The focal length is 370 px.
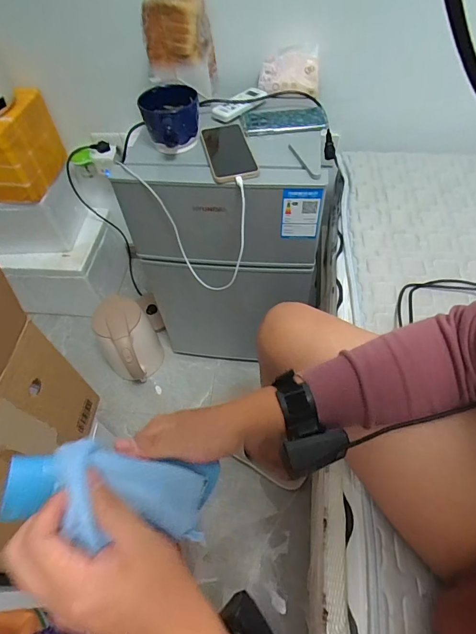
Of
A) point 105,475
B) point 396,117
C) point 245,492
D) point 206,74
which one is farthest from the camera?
point 396,117

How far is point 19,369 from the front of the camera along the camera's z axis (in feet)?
1.459

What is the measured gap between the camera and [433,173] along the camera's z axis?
33.78 inches

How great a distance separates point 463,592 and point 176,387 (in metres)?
0.849

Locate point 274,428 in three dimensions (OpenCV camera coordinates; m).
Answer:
(0.037, 0.114, 0.381)

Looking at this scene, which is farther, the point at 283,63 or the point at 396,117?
the point at 396,117

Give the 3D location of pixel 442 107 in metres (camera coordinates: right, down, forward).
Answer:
(0.598, -0.612, 1.088)

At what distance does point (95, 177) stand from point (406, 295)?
0.948 metres

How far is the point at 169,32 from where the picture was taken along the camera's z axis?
0.705 metres

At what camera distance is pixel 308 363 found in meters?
0.485

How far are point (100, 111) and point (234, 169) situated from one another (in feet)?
1.265

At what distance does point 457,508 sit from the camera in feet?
1.332

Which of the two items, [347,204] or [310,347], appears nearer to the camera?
[310,347]

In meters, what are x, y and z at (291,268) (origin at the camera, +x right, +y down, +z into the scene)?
(0.113, -0.101, 0.782)

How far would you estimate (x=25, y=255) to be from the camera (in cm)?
114.1

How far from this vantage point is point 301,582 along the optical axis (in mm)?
833

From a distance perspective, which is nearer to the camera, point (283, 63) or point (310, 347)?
point (310, 347)

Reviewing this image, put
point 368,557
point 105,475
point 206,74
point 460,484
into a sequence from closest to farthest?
point 105,475
point 460,484
point 368,557
point 206,74

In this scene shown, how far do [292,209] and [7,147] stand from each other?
0.695 m

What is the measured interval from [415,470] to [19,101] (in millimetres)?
1132

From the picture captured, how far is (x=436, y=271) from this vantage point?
68.6 centimetres

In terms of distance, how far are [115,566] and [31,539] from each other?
0.059 metres

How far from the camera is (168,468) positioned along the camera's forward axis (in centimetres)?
32.7
